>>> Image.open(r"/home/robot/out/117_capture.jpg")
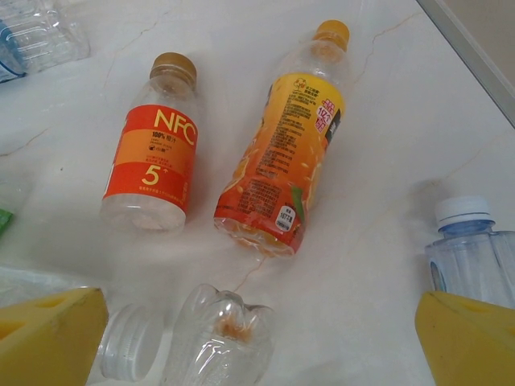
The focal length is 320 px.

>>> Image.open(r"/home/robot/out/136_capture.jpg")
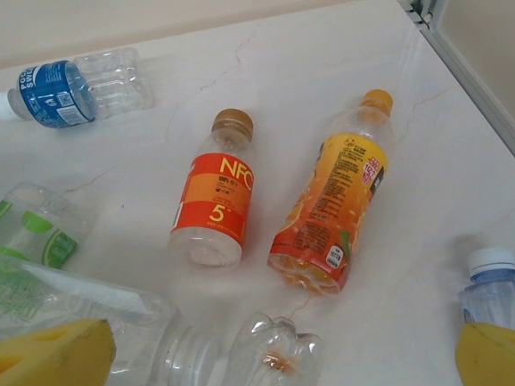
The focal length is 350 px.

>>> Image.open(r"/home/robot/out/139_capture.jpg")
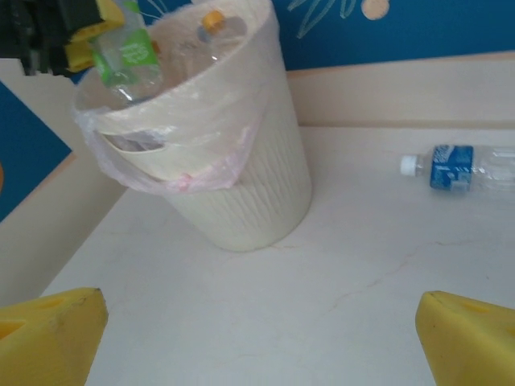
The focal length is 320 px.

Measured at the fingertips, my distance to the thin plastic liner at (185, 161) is 27.2 centimetres.
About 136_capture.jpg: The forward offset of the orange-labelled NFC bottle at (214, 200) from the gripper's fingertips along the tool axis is 17.7 centimetres.
